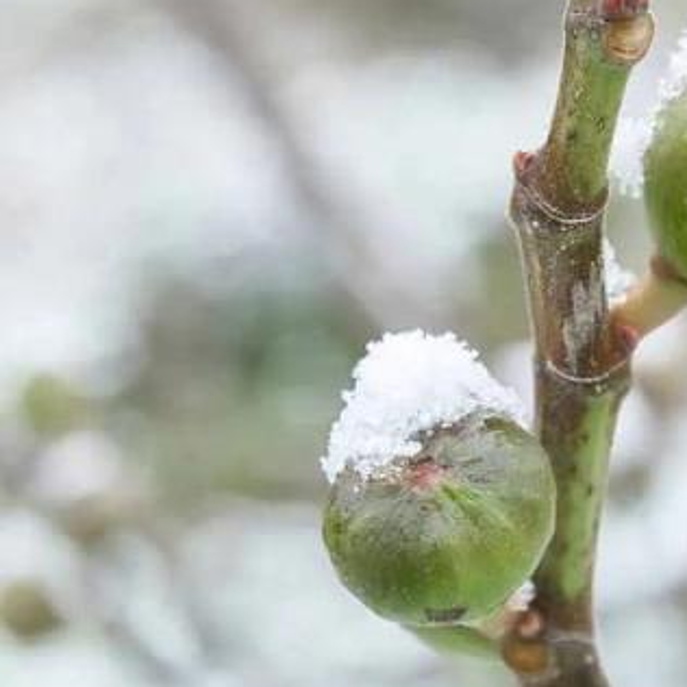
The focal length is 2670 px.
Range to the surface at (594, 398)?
Approx. 0.276m.
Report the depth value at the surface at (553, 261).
Approx. 0.265m.
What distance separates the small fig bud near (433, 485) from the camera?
Approx. 0.269m.
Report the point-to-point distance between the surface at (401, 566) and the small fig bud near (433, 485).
Approx. 0.009m.
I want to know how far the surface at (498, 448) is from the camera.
Approx. 0.269m.
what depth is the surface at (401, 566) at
Approx. 0.270m.
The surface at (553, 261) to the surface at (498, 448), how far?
Approx. 0.020m.
